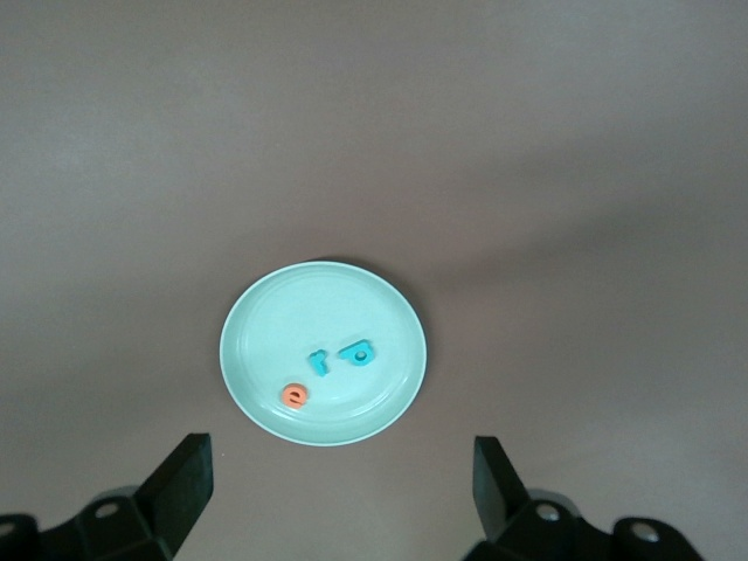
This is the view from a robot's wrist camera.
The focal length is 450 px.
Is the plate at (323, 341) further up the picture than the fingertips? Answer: yes
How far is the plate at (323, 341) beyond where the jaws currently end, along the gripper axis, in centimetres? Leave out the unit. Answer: 28.7
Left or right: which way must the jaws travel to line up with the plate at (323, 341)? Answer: left
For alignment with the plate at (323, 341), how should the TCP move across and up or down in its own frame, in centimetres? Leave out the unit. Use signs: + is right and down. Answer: (-4.0, 3.3)
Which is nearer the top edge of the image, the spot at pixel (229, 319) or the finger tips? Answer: the spot at pixel (229, 319)
